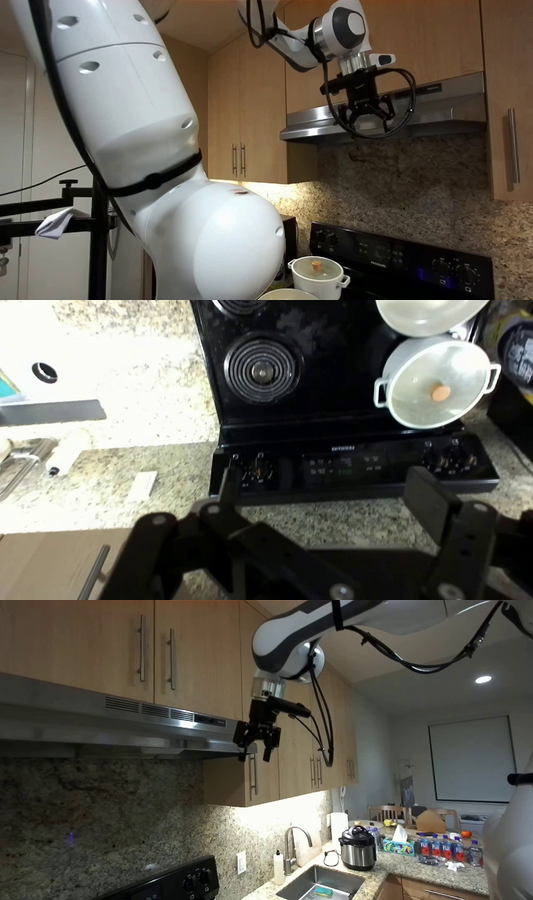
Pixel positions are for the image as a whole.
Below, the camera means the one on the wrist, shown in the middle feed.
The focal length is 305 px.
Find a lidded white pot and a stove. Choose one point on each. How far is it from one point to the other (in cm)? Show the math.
Lidded white pot: pixel (432, 383), depth ≈ 79.4 cm
Stove: pixel (325, 395), depth ≈ 93.9 cm
Gap in the image plane ≈ 25.2 cm
Depth gap = 93.9 − 79.4 = 14.5 cm
Straight-line distance = √(gap in the image plane² + depth gap²) = √(25.2² + 14.5²) = 29.1 cm
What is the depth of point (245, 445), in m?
0.979
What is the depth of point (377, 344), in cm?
83.8
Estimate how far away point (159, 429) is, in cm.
107.3
